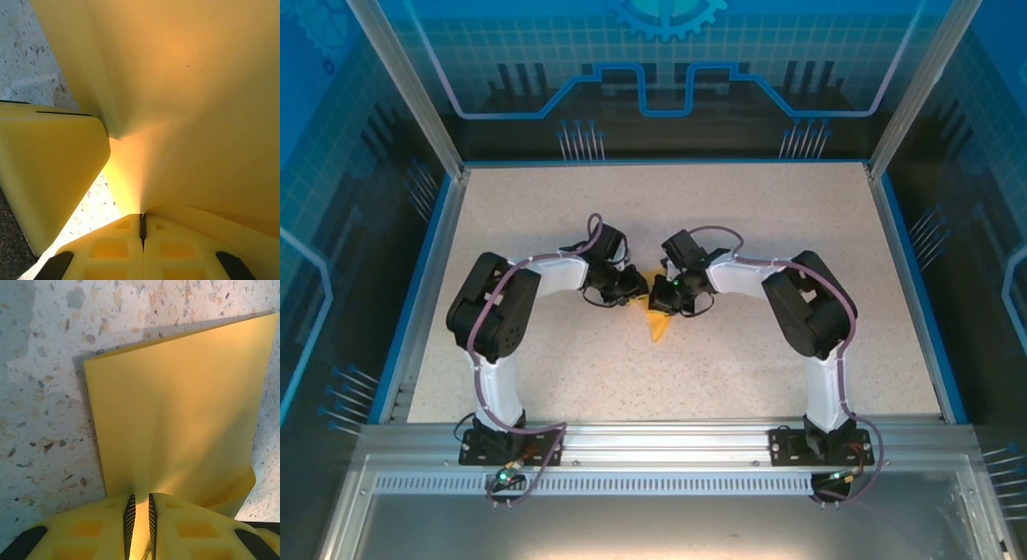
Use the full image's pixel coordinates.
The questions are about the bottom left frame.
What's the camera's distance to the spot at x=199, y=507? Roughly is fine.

About 8 cm.

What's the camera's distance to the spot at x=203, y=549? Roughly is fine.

About 6 cm.

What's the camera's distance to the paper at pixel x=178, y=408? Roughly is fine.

About 9 cm.

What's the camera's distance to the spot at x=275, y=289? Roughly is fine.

About 10 cm.

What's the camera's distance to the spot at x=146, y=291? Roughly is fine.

About 6 cm.

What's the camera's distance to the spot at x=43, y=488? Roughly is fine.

About 7 cm.

